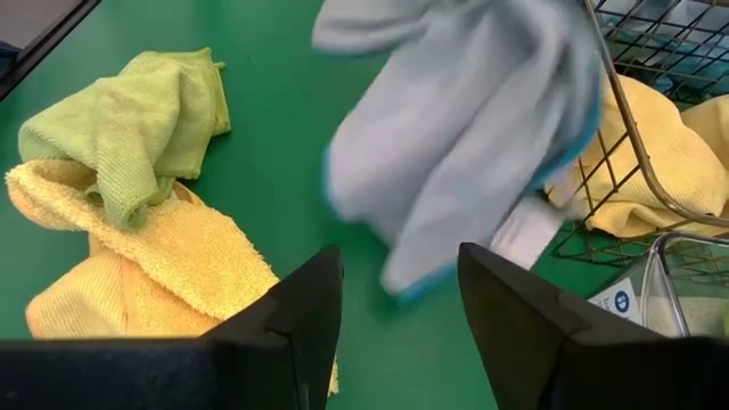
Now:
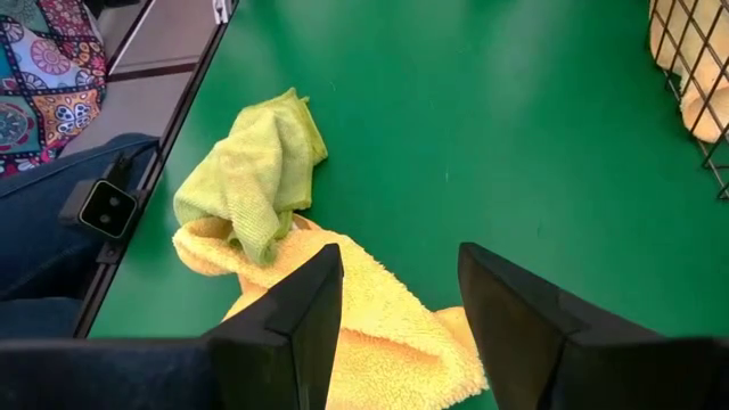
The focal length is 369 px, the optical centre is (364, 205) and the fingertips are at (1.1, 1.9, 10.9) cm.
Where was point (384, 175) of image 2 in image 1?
[285, 166]
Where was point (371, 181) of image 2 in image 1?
[271, 169]
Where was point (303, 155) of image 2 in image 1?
[203, 122]
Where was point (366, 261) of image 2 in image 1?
[245, 248]
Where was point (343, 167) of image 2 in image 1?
[244, 147]
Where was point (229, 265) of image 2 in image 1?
[80, 221]
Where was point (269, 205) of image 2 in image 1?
[149, 165]
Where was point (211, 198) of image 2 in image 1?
[76, 139]
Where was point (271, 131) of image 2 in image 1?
[172, 86]
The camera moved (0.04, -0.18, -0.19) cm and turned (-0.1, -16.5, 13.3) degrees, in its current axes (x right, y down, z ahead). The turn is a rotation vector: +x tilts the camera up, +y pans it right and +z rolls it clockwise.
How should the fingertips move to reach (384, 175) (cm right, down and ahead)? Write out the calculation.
In image 1: (285, 166)
Lens distortion: small
Without the rotation = (285, 166) rotated by (0.1, 16.5, -13.3) degrees = (385, 173)
Disparity in y = 173 − 175 = -2 px, too small to triangulate
Estimated depth ≈ 32.5 cm
Right of the camera = (x − centre x) × depth / focal length = (384 − 364) × 32.5 / 369 = 1.8 cm
Down from the camera = (y − centre y) × depth / focal length = (175 − 205) × 32.5 / 369 = -2.6 cm
Offset = (right, down, depth) − fingertips = (1.8, -2.6, 32.5) − (1.1, 1.9, 10.9) = (0.7, -4.5, 21.6) cm
Between the fingers? no
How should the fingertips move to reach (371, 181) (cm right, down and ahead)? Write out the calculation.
In image 1: (271, 169)
Lens distortion: small
Without the rotation = (271, 169) rotated by (0.1, 16.5, -13.3) degrees = (373, 179)
Disparity in x = 373 − 371 = 2 px, too small to triangulate
Estimated depth ≈ 32.6 cm
Right of the camera = (x − centre x) × depth / focal length = (371 − 364) × 32.6 / 369 = 0.6 cm
Down from the camera = (y − centre y) × depth / focal length = (181 − 205) × 32.6 / 369 = -2.1 cm
Offset = (right, down, depth) − fingertips = (0.6, -2.1, 32.6) − (1.1, 1.9, 10.9) = (-0.5, -4.0, 21.7) cm
Between the fingers? no
